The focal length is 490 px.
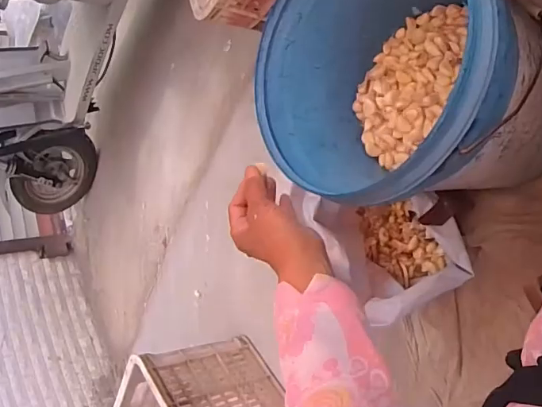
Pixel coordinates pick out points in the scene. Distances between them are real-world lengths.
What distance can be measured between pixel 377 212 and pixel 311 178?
0.293m

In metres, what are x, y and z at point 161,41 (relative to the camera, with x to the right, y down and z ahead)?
(-0.385, -0.501, 1.498)

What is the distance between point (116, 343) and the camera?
1.693 metres

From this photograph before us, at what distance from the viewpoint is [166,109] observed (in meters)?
1.469

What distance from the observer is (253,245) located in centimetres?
45.3

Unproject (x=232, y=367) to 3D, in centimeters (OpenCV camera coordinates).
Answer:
(-10.2, 34.5, 102.5)

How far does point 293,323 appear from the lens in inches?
15.20

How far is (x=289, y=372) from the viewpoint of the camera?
1.255ft

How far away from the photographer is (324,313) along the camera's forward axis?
38.2cm

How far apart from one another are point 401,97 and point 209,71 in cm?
80.1

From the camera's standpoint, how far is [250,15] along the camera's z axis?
823mm

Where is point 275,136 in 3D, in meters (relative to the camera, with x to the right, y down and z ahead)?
(0.004, -0.078, 0.581)

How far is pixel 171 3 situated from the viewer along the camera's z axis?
1.453 meters

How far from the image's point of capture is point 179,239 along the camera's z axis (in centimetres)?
138.4
